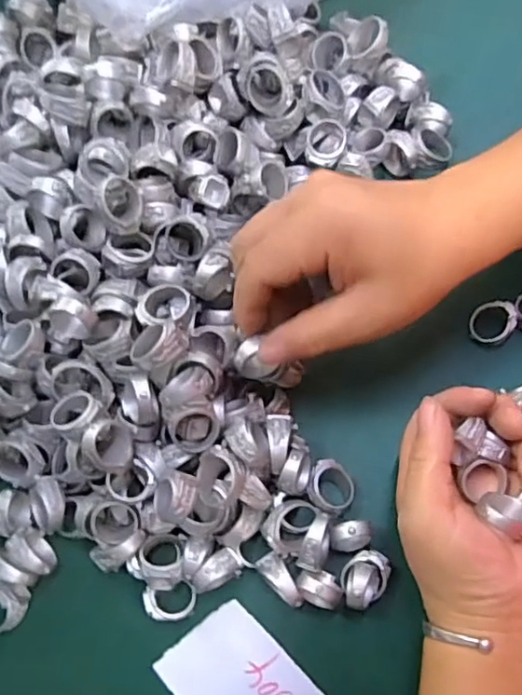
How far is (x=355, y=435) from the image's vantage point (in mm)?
333

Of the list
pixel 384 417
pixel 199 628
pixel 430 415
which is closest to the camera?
pixel 430 415

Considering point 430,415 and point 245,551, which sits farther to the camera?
point 245,551

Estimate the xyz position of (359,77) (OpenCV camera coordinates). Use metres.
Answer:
(0.062, -0.156, 0.401)

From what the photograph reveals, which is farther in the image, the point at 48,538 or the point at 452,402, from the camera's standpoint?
the point at 48,538

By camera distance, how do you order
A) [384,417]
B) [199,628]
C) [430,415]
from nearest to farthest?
[430,415], [199,628], [384,417]

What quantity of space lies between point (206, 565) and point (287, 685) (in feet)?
0.245

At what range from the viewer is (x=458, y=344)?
0.347m

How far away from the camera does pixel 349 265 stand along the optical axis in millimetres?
264

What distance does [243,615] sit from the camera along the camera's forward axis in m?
0.295

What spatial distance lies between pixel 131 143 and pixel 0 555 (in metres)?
0.238

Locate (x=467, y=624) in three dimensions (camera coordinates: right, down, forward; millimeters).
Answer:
(91, 122, 236)

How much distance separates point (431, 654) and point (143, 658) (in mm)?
148

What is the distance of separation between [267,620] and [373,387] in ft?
0.470

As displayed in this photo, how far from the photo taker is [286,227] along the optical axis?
0.270m

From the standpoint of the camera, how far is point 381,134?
0.376m

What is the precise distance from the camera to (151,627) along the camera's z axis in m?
0.297

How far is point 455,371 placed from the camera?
0.344m

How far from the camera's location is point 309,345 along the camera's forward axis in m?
0.279

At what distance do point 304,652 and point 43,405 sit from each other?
0.623 ft

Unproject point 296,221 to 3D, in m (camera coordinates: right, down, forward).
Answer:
(0.016, -0.049, 0.267)

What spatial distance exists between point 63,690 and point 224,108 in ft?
1.096

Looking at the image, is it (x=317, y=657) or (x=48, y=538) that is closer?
(x=317, y=657)
